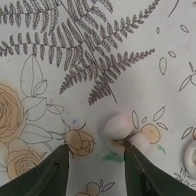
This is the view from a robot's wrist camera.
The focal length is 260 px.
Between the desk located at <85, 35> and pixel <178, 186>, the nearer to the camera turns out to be pixel <178, 186>.
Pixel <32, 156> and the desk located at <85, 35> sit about 8.2 cm from each other.
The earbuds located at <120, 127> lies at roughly 15.6 cm from the camera.
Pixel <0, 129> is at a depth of 16.4 cm.
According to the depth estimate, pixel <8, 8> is 15.7 cm from the camera.
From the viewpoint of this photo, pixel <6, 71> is 16.0 cm away.
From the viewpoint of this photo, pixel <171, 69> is 15.2 cm away.
